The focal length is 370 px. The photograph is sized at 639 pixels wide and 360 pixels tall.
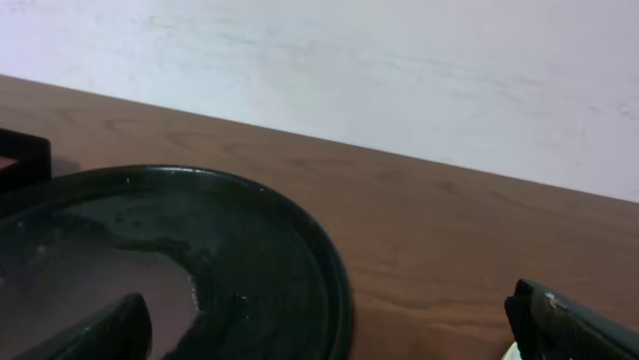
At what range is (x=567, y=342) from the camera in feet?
0.243

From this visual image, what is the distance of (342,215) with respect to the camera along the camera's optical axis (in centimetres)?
43.6

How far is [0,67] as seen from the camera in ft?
2.274

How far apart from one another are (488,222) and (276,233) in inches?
10.74

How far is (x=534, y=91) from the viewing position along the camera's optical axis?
531 mm

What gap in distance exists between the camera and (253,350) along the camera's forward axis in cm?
26.4

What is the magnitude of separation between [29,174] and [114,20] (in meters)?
0.349

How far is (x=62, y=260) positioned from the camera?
31.3 centimetres

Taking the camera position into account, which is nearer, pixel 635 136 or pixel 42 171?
pixel 42 171

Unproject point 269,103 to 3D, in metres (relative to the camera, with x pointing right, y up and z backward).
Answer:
(-0.084, 0.129, -0.620)

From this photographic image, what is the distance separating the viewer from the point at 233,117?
2.114 ft

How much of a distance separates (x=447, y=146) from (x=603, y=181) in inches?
9.63

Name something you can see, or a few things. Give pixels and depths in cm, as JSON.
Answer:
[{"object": "tray", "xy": [222, 264], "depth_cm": 33.4}, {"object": "pale wall", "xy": [413, 48], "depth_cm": 53.8}]

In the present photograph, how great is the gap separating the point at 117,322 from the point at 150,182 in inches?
14.65

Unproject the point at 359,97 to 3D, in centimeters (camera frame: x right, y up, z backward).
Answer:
(6.3, 13.1, -58.7)

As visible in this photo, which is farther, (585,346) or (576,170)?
(576,170)

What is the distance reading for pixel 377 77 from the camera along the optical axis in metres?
0.567

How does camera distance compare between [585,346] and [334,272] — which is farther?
[334,272]
